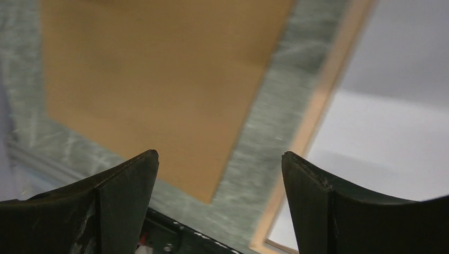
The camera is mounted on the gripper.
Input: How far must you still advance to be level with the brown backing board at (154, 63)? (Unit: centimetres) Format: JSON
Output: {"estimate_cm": 14.8}
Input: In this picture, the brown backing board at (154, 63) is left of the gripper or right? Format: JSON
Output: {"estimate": "left"}
